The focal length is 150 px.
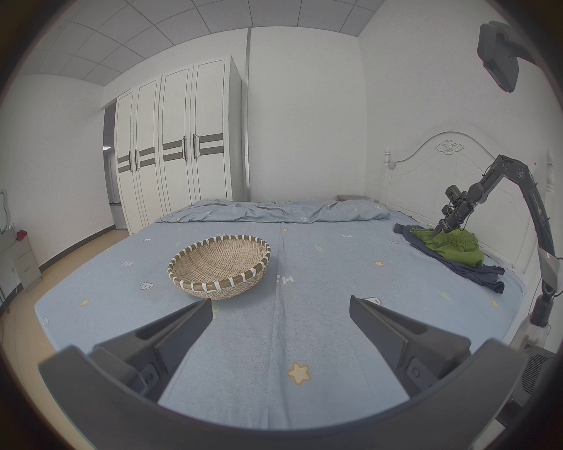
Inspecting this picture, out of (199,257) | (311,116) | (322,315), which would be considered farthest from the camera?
(311,116)

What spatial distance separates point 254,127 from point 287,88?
667 millimetres

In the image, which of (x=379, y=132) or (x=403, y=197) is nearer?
(x=403, y=197)

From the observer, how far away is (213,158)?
4.201ft

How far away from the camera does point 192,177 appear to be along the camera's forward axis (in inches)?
52.20

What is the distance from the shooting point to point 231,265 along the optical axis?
1.523ft

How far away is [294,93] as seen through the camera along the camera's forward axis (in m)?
1.514

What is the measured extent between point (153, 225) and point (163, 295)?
2.653 feet

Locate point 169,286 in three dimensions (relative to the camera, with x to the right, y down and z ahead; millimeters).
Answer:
(-320, 177, 356)

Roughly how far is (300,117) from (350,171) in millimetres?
937

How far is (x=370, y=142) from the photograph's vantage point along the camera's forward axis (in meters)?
1.596

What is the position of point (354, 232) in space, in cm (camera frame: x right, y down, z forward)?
(37.1, 3.9, 73.1)

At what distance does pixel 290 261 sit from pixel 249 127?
1.792 metres

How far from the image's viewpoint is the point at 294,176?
1.856m

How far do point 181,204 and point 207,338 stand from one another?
155.2 cm

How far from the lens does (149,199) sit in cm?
137.4

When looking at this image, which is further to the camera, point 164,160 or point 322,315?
point 164,160

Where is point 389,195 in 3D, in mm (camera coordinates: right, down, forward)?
(1065, -288, 1291)

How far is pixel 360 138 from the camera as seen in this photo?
1693 mm

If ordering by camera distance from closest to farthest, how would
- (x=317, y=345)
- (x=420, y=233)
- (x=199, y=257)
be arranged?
(x=317, y=345) < (x=199, y=257) < (x=420, y=233)

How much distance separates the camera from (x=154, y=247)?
0.568m

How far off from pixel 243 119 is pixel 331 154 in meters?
1.172

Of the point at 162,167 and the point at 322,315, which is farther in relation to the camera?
the point at 162,167
